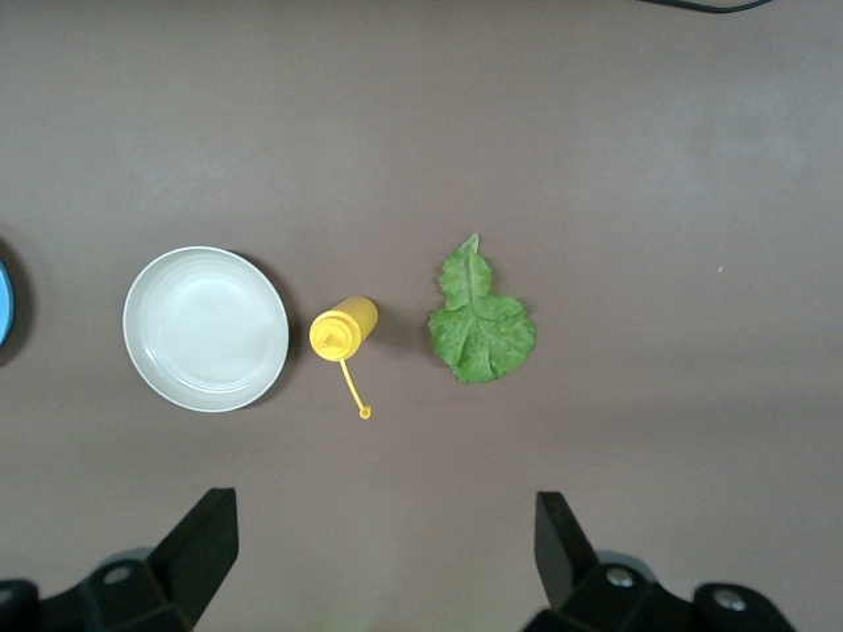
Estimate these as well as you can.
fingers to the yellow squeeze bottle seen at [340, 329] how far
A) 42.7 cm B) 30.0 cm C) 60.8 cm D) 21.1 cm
B)
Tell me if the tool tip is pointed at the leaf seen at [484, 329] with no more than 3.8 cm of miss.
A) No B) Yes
A)
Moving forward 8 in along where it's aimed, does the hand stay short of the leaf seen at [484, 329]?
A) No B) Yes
B)
